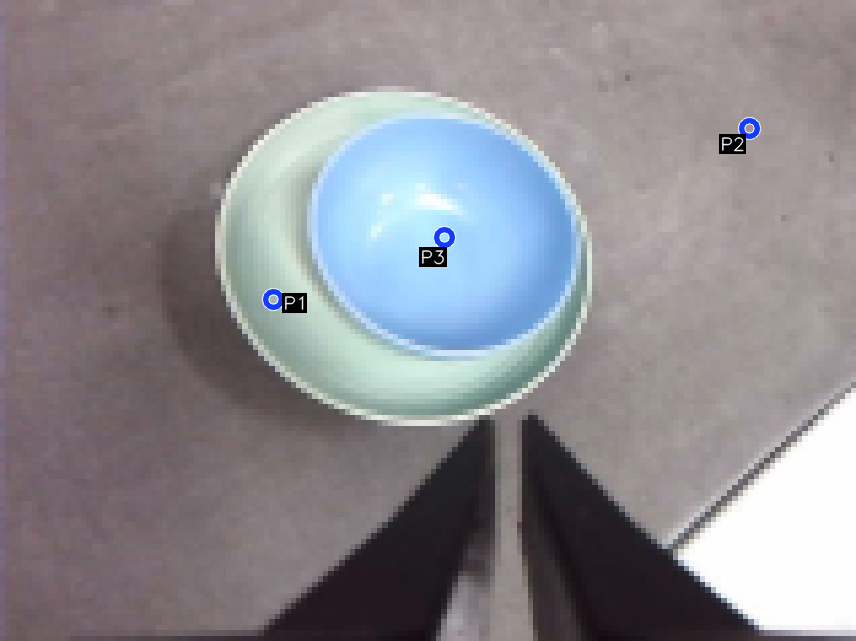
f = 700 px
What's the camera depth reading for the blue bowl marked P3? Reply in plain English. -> About 393 mm from the camera.
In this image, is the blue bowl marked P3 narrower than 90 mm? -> No
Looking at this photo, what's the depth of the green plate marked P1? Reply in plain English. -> Its depth is about 332 mm.
